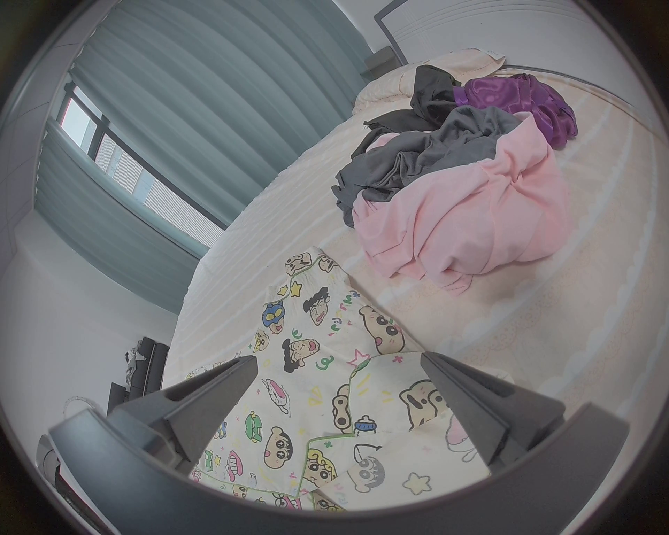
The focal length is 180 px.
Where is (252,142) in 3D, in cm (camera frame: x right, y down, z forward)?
(-56.7, -87.0, 103.3)

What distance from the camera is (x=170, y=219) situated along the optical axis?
4.088ft

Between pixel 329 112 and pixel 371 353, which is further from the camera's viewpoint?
pixel 329 112

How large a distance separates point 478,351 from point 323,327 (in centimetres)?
14.9

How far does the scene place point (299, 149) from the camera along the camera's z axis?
114.7 centimetres

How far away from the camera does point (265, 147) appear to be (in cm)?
107.8

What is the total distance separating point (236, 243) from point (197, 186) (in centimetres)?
92.7

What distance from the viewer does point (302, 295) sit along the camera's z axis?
0.25 metres

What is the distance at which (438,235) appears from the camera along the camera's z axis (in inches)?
5.18

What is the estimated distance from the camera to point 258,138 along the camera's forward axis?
1.02 m

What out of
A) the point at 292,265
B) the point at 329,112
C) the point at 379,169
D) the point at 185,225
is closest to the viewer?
the point at 379,169

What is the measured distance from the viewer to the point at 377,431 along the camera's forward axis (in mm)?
114

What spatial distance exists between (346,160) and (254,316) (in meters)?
0.46

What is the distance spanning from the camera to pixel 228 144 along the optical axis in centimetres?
99.2

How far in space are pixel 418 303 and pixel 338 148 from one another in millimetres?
603

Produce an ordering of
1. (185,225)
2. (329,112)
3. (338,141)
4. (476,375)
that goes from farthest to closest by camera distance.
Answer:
(185,225)
(329,112)
(338,141)
(476,375)

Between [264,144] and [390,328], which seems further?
[264,144]

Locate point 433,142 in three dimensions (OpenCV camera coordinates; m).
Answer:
(0.122, -0.152, 0.175)

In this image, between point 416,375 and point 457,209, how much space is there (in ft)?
0.41

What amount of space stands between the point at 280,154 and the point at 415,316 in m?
1.38

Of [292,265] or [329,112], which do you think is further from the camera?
[329,112]

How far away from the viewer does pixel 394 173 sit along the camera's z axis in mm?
209

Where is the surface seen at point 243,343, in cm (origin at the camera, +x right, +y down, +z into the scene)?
(-17.0, 14.3, 30.4)
